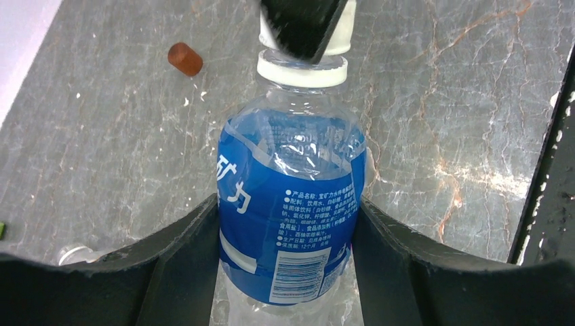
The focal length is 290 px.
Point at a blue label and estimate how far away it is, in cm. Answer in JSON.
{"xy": [288, 215], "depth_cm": 9.9}
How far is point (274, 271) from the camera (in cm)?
11.4
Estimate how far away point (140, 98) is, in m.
0.38
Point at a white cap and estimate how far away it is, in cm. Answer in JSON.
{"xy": [322, 75], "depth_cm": 8.8}
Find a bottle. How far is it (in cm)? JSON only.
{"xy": [290, 176], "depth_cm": 9.4}
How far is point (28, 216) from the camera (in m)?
0.41
